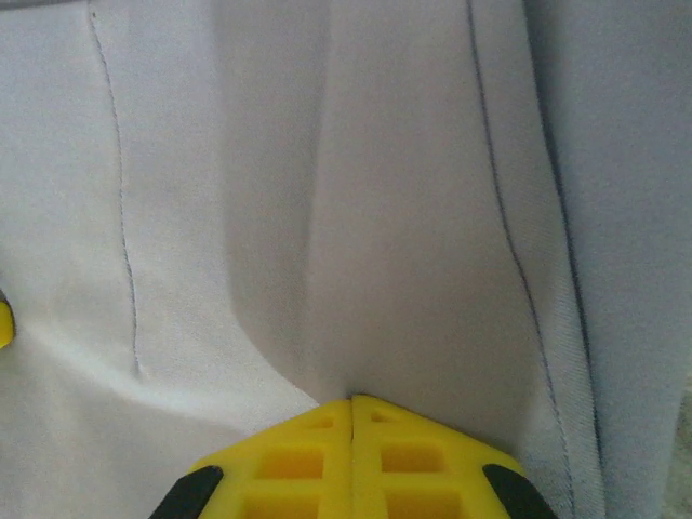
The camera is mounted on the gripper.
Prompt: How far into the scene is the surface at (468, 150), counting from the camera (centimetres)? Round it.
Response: approx. 7 centimetres

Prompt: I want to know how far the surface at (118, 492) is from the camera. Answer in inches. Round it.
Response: approx. 5 inches

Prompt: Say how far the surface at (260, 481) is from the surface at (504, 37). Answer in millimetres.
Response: approx. 79 millimetres

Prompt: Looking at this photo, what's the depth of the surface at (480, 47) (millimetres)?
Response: approx. 70 millimetres

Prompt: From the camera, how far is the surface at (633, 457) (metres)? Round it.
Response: approx. 0.07 metres

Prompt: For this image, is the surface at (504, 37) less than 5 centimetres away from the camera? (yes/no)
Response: no

